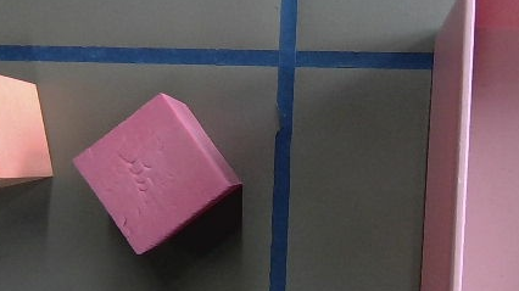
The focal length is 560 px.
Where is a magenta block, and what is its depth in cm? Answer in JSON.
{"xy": [155, 172], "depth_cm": 29.4}
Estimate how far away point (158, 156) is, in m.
0.294
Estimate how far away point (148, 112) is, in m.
0.295
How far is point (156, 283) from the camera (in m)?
0.351
